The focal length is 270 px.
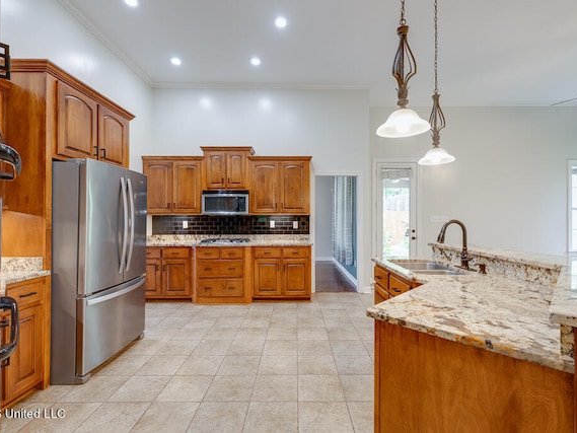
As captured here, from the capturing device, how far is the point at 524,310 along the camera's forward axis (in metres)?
1.14

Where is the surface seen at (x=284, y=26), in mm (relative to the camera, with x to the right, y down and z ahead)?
(-39, -2232, 3184)

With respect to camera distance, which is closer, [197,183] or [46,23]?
[46,23]

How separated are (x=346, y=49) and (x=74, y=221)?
143 inches

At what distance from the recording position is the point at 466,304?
122 cm

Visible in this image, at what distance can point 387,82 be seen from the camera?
440cm

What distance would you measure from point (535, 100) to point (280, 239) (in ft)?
17.8

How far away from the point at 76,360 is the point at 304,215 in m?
3.27

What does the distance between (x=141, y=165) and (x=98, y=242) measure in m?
2.49

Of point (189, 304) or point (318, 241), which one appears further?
point (318, 241)

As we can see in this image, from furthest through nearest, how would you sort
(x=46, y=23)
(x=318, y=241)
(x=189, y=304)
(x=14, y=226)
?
(x=318, y=241)
(x=189, y=304)
(x=46, y=23)
(x=14, y=226)

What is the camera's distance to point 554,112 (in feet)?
16.4

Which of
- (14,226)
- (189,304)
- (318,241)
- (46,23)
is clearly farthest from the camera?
(318,241)

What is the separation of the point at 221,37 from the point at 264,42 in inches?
20.9

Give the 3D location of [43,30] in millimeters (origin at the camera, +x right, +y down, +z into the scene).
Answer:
(-2384, -1808, 2717)

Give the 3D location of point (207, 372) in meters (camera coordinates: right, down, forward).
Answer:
(-0.67, 1.31, 2.29)

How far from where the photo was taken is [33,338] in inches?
78.9

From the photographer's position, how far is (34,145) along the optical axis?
2.07 meters

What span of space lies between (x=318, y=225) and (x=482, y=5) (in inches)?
233

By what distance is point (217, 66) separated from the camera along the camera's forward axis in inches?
162

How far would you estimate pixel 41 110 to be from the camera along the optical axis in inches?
81.0

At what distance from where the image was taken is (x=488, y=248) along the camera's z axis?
2.20 metres

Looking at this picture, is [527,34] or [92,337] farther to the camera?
[527,34]
